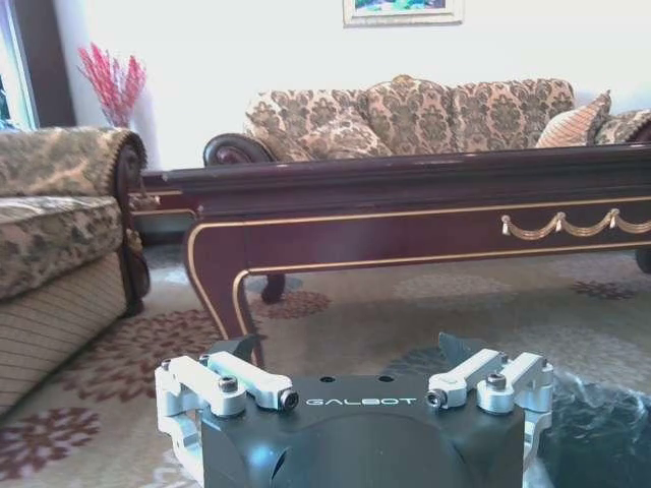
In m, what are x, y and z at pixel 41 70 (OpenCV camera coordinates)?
(-1.667, -1.045, 2.314)

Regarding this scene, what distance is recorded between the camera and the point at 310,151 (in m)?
2.225

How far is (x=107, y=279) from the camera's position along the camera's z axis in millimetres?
1261

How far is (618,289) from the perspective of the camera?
4.752ft

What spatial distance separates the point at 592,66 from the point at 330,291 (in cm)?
254.6

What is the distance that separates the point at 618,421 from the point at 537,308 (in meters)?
1.015

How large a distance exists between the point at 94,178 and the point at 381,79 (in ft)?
6.686

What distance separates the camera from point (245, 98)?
267.2 cm

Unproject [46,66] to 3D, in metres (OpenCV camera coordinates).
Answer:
(-1.676, -1.094, 2.369)

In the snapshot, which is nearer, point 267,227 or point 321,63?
point 267,227

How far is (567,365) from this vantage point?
96.0 cm

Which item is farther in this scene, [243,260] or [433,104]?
[433,104]

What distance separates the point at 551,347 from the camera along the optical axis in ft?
3.469

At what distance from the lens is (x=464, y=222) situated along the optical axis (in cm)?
77.8

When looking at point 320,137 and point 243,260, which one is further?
point 320,137

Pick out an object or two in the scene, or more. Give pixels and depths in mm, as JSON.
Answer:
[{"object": "table", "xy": [407, 198], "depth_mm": 758}]

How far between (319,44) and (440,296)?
1961mm

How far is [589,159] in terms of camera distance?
73.7 cm
